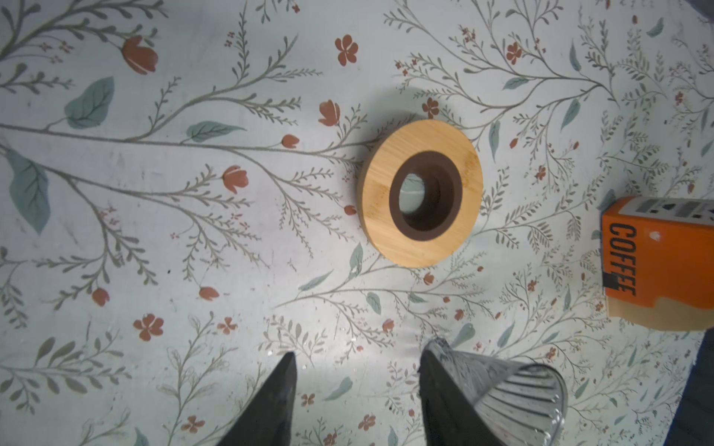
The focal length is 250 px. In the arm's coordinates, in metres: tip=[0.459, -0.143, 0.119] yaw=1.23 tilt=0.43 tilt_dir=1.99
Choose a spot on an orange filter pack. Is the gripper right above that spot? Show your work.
Orange filter pack: at (645, 259)
Where the gripper would land: (311, 271)
Gap right in the image: about 0.349 m
Gap up in the image: about -0.015 m, after correcting for the viewing angle (in raw pixels, the point is above the landing spot)
Image right, in the arm's axes = (cos(yaw), sin(yaw)) = (cos(1.23), sin(1.23)) = (0.334, 0.942)
Image up, in the arm's axes = (-sin(yaw), cos(yaw)) = (-0.942, 0.334)
Move = gap right * image right + gap up * image up = 0.349 * (0.334, 0.942) + (-0.015) * (-0.942, 0.334) = (0.131, 0.324) m
Target = tip + move = (0.459, -0.143) + (0.131, 0.324) = (0.590, 0.181) m
Length of the move = sqrt(0.131^2 + 0.324^2) = 0.349 m
Lined up (within 0.02 m)? 0.349 >= 0.02, so no
